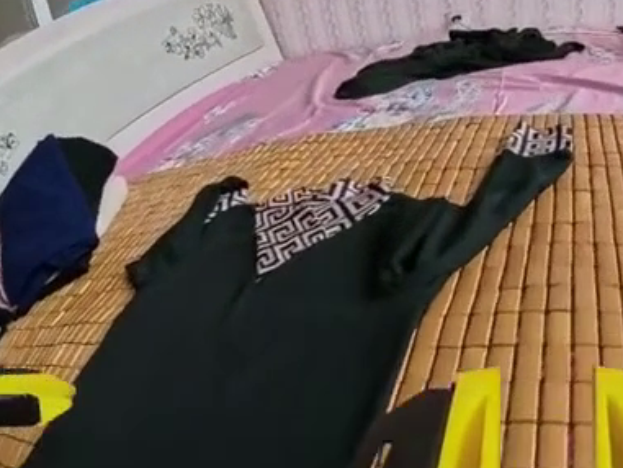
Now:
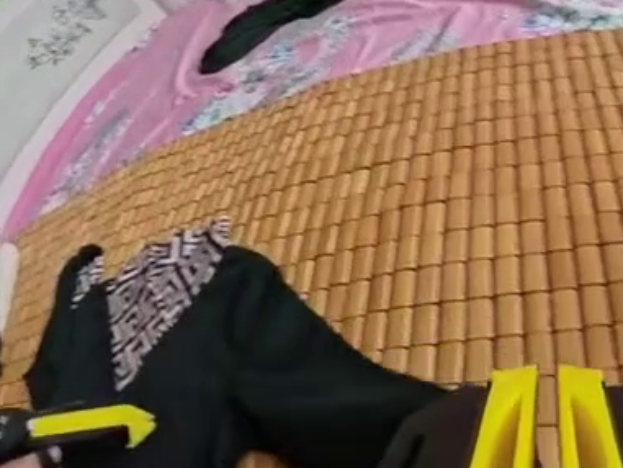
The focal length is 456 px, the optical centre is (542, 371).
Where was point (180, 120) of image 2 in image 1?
[323, 123]
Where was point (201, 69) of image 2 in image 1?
[338, 95]
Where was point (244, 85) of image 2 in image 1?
[387, 111]
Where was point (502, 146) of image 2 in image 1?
out of view
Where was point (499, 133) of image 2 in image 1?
out of view
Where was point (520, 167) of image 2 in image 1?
out of view
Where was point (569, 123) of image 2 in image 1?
out of view
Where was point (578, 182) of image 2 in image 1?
out of view
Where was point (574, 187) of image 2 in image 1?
out of view
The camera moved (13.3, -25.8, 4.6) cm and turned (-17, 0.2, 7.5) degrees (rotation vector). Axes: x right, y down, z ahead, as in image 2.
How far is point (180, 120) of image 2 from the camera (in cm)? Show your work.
Match in image 1: (323, 123)
Lens distortion: too large to triangulate
Depth by eye ≈ 71.6 cm
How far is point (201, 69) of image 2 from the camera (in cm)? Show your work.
Match in image 1: (338, 95)
Lens distortion: too large to triangulate
Depth by eye ≈ 79.2 cm
